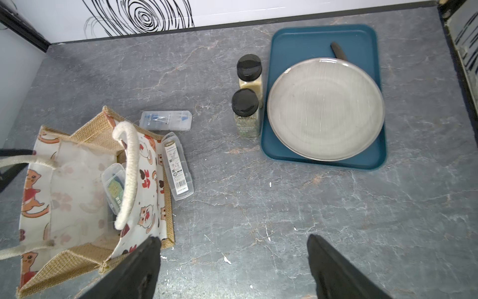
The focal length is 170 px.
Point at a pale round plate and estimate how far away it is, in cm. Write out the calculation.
Pixel: (326, 108)
Edges: (325, 58), (325, 160)
Apparent size = 160 - 58 = 102 px
Actual size ≈ 20.0 cm
Distance = focal length · actual size / apparent size = 170 · 20.0 / 102 = 33.3 cm
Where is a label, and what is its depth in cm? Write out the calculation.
Pixel: (170, 146)
Edges: (169, 142), (183, 192)
Apparent size = √((183 - 169)² + (192 - 142)²) = 52 px
Actual size ≈ 11.3 cm
Distance = focal length · actual size / apparent size = 170 · 11.3 / 52 = 36.9 cm
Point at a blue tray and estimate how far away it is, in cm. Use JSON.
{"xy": [299, 44], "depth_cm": 39.1}
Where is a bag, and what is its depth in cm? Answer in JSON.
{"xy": [67, 200], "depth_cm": 28.1}
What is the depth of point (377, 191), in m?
0.290
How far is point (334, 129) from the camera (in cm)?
31.8
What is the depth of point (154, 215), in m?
0.282
